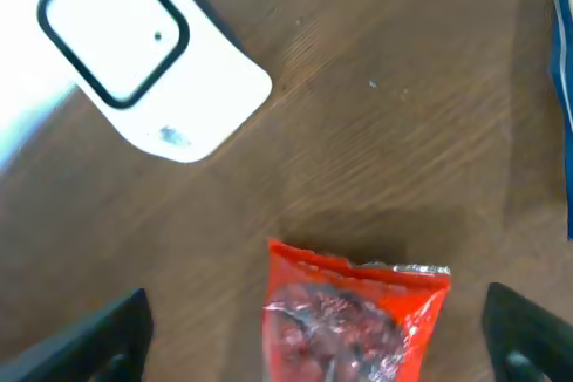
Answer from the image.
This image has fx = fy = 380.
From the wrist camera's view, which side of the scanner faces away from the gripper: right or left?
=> Left
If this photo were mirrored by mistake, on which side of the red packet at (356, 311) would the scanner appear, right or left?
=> Right
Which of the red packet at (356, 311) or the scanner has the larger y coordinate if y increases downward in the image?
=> The red packet
